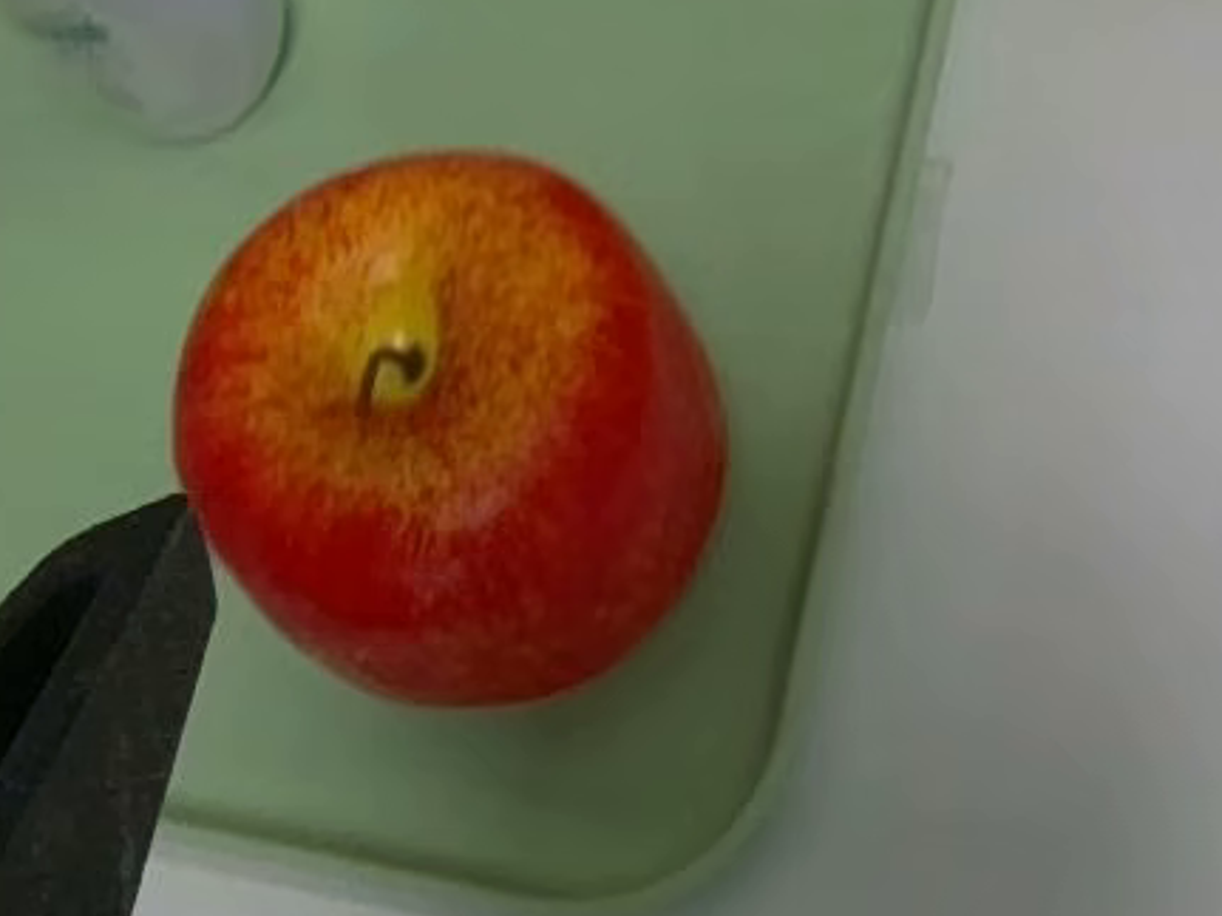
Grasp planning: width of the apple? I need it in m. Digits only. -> 0.071
